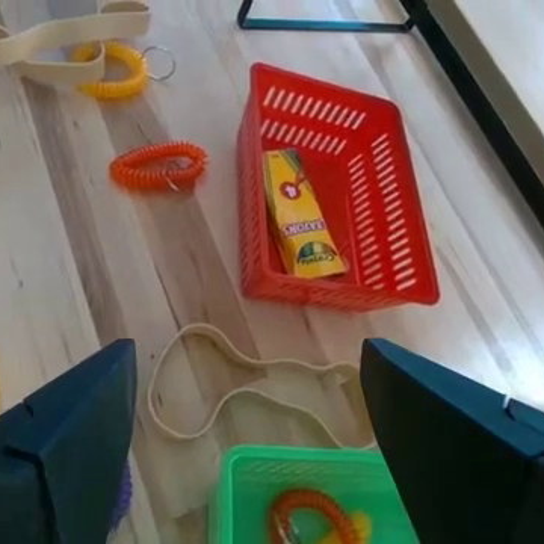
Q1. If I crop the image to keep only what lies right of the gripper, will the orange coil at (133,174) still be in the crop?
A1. No

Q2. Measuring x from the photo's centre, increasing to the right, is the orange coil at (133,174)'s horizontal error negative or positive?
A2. Negative

